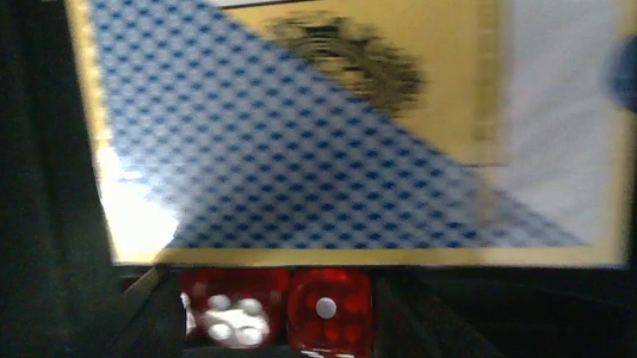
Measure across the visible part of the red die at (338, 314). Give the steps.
Real span: about 1.7 cm
Endpoints: (288, 314), (371, 314)
Apparent span = 371 - 288 = 83 px
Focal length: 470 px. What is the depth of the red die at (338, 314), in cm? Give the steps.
Distance from the camera = focal length * real span / apparent span = 470 * 1.7 / 83 = 9.6 cm
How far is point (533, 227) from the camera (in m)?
0.08
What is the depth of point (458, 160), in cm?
7.7
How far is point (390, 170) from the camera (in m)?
0.08
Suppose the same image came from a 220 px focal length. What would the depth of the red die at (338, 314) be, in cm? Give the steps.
Distance from the camera = focal length * real span / apparent span = 220 * 1.7 / 83 = 4.5 cm
